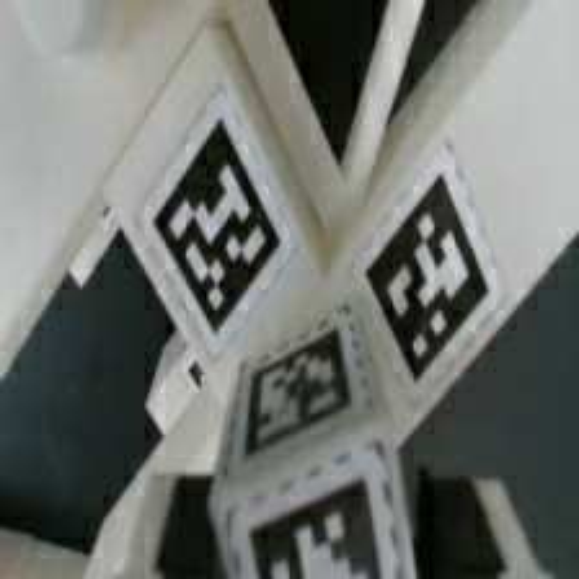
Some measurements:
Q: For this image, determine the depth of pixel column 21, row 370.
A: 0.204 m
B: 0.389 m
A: A: 0.204 m
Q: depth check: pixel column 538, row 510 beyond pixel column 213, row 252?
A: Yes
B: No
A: A: Yes
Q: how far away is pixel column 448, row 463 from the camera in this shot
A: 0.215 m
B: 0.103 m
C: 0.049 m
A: A: 0.215 m
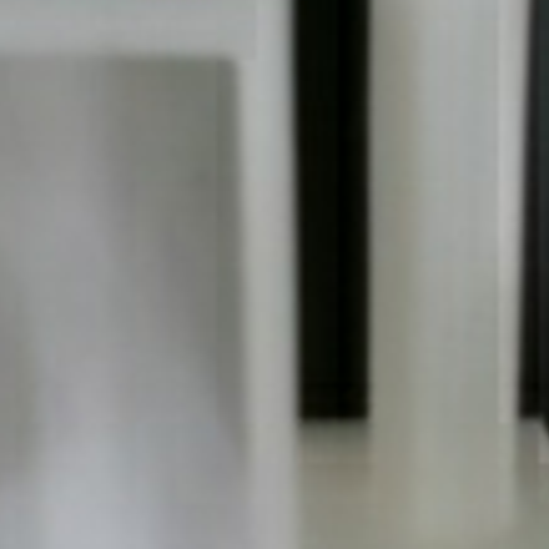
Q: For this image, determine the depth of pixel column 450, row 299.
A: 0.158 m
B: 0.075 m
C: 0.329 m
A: B: 0.075 m
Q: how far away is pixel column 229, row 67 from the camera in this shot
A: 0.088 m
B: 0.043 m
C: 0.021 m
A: A: 0.088 m
